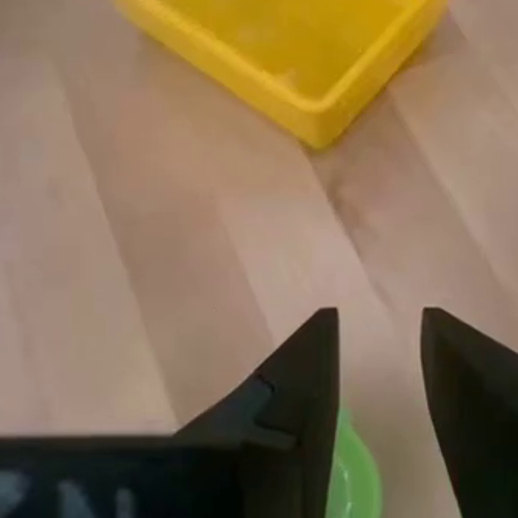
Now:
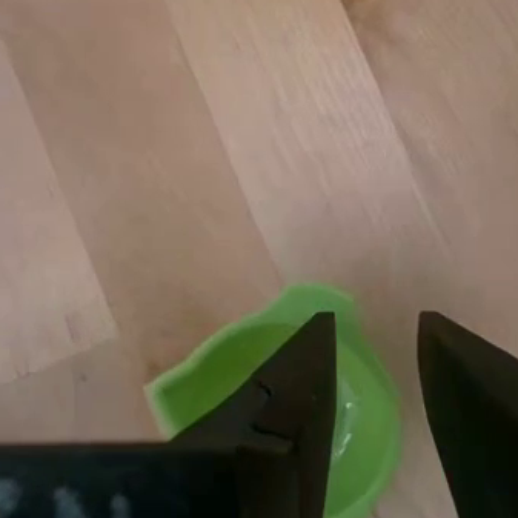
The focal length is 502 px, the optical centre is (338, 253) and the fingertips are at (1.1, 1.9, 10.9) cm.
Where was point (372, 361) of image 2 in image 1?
[360, 444]
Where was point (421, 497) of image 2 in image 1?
out of view
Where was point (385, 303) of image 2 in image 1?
[368, 398]
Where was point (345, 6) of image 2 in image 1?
[333, 207]
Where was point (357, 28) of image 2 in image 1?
[342, 220]
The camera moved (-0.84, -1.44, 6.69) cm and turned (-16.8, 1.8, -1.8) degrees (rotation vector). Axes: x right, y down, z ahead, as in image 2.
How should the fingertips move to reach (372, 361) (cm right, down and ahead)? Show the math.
In image 1: (360, 444)
Lens distortion: small
Without the rotation = (360, 444) rotated by (16.8, -1.8, 1.8) degrees = (340, 289)
Shift in y = 289 − 361 = -72 px
Pixels from centre = 289 − 253 = 36 px
Depth = (focal length × move down − pixels from centre × move ahead) ÷ shift = (502 × (-1.44) − 36 × 6.69) ÷ (-72) = (-722.88 − 240.84) ÷ (-72) = -963.72 ÷ (-72) = 13.4 cm
Right of the camera = (x − centre x) × depth ÷ focal length = (372 − 338) × 13.4 ÷ 502 = 0.9 cm
Down from the camera = (y − centre y) × depth ÷ focal length = (361 − 253) × 13.4 ÷ 502 = 2.9 cm
Offset = (right, down, depth) − fingertips = (0.9, 2.9, 13.4) − (1.1, 1.9, 10.9) = (-0.2, 1.0, 2.5) cm
Between the fingers? no
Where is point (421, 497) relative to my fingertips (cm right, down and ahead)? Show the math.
In image 1: out of view, so can't triangulate
Depth by eye ≈ 13.6 cm
Right of the camera = (x − centre x) × depth ÷ focal length = (421 − 338) × 13.6 ÷ 502 = 2.2 cm
Down from the camera = (y − centre y) × depth ÷ focal length = (497 − 253) × 13.6 ÷ 502 = 6.6 cm
Offset = (right, down, depth) − fingertips = (2.2, 6.6, 13.6) − (1.1, 1.9, 10.9) = (1.1, 4.7, 2.7) cm
Between the fingers? no
